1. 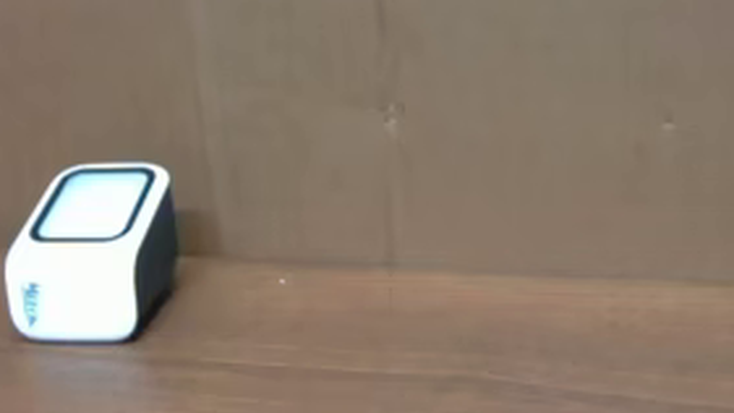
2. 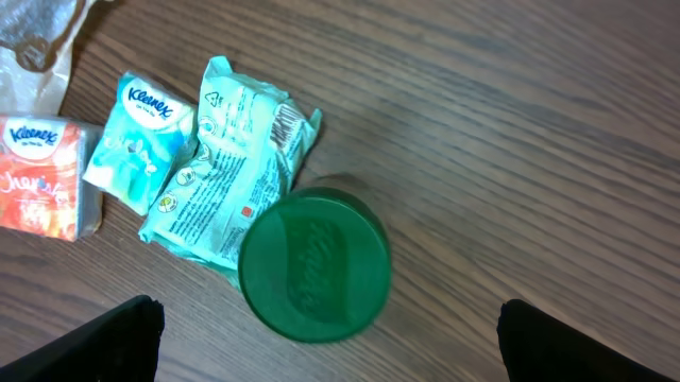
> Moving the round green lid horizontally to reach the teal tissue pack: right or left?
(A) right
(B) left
(B)
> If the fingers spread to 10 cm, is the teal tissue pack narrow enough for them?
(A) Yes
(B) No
(A)
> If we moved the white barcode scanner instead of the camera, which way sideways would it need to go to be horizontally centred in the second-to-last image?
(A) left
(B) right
(B)
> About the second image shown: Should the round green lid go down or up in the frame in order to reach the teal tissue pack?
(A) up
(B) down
(A)
